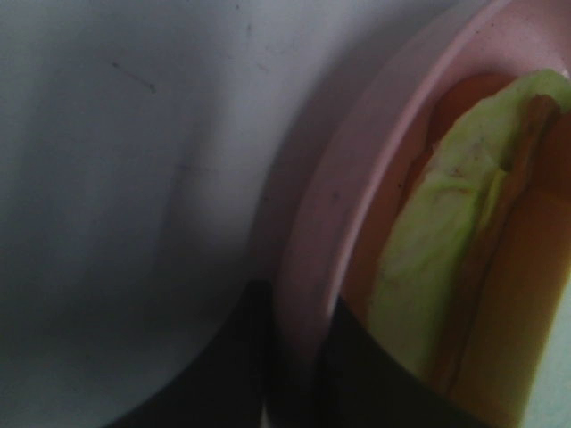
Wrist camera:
Depth to the round pink plate @ (357,170), please. 8.5 centimeters.
Along the viewing direction, how far away is the sandwich @ (446,268)? 12.4 centimeters.
Of point (241,45) and point (277,376), which one is farther from the camera? Point (241,45).
What's the depth to point (392,314)? 12.1 centimeters.
Which one is farther, camera-wise: point (299,37) or point (376,138)? Point (299,37).
